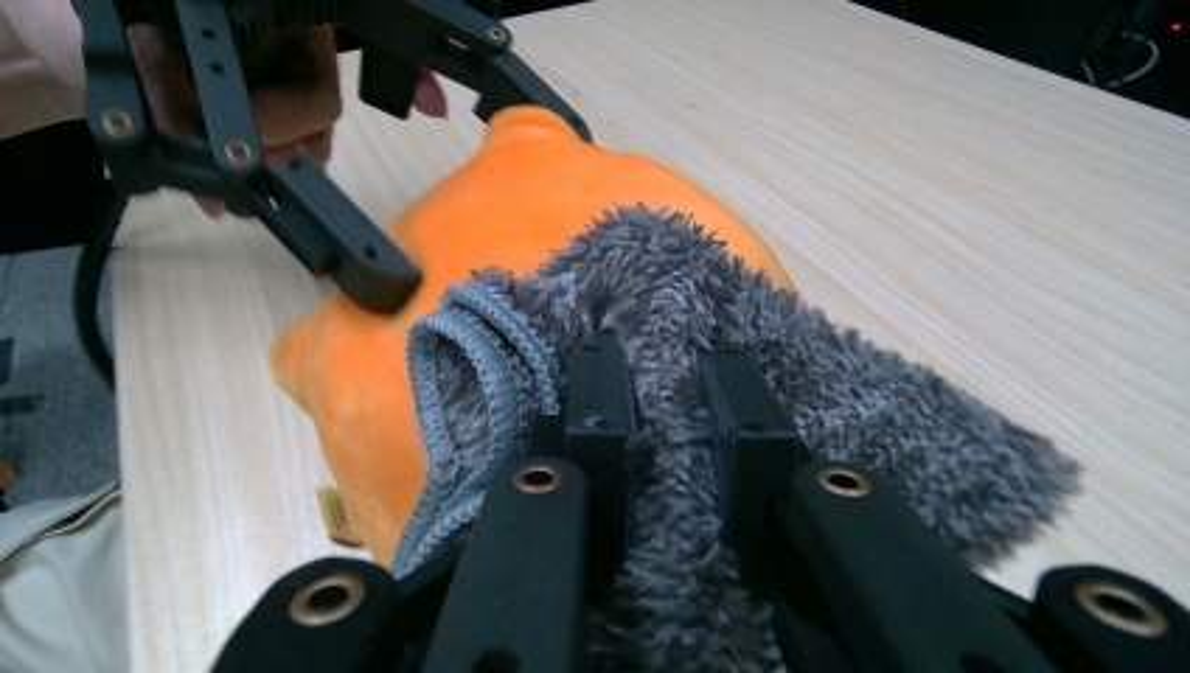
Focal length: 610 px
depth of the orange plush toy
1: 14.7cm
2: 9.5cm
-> 1: 14.7cm
